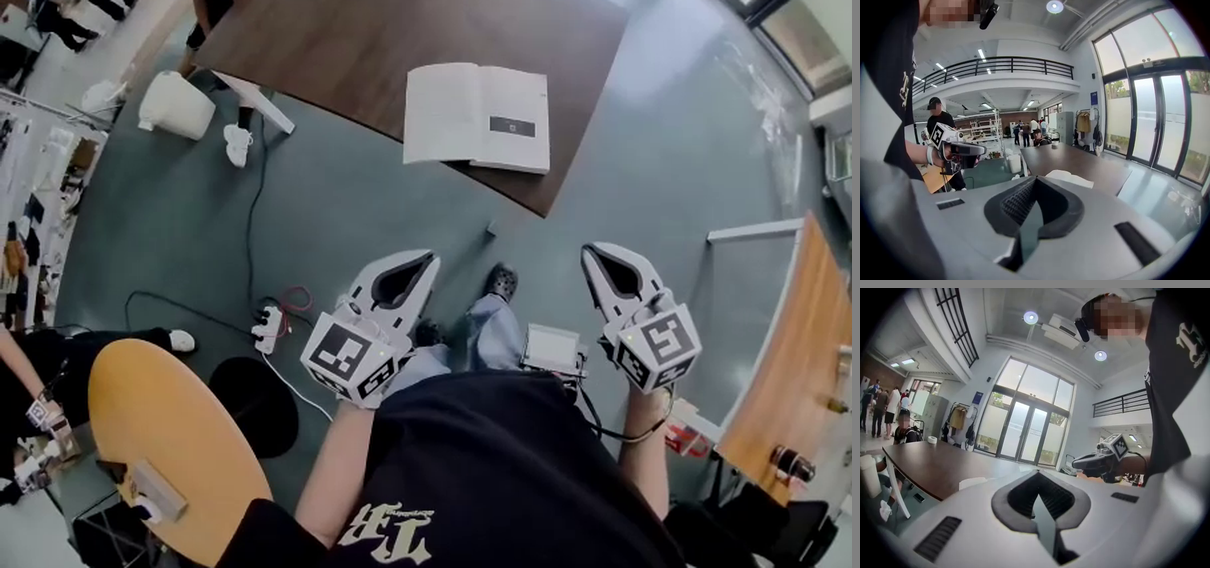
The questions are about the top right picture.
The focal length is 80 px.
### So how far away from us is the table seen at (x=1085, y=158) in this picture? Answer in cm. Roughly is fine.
83 cm from the camera.

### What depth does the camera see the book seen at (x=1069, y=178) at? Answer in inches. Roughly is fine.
The book seen at (x=1069, y=178) sits about 20 in away.

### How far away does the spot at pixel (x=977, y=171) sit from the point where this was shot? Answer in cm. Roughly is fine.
204 cm.

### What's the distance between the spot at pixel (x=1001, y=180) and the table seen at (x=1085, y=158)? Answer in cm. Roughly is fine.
Around 183 cm, point to point.

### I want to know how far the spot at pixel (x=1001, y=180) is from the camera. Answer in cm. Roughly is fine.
Around 176 cm.

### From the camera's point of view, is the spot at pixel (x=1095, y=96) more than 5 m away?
no

